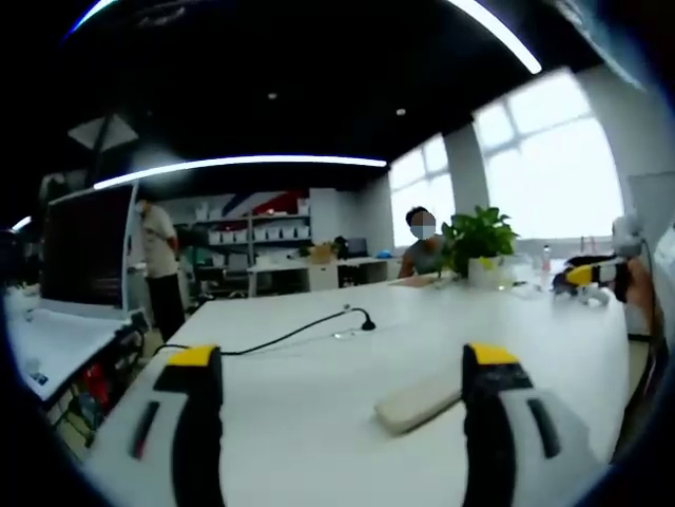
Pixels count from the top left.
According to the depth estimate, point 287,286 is 390 centimetres from the camera.
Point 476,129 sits 245 centimetres from the camera.
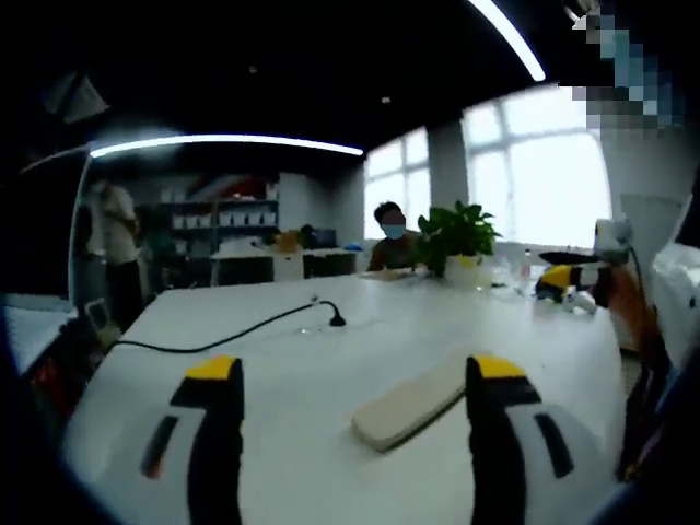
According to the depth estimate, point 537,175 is 188 centimetres from the camera.
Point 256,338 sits 43 centimetres from the camera.
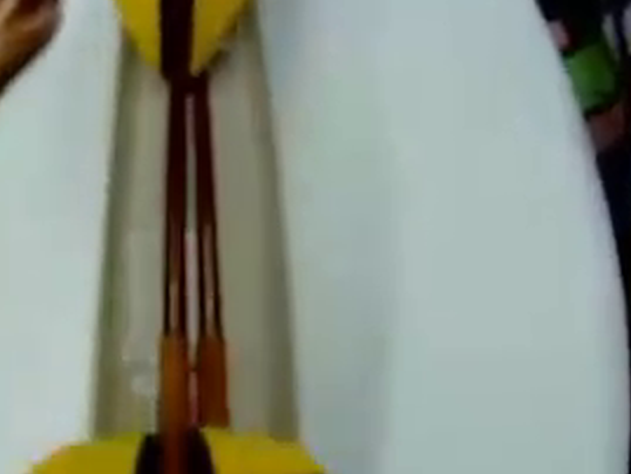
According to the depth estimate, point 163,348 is 13 centimetres from the camera.
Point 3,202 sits 14 centimetres from the camera.
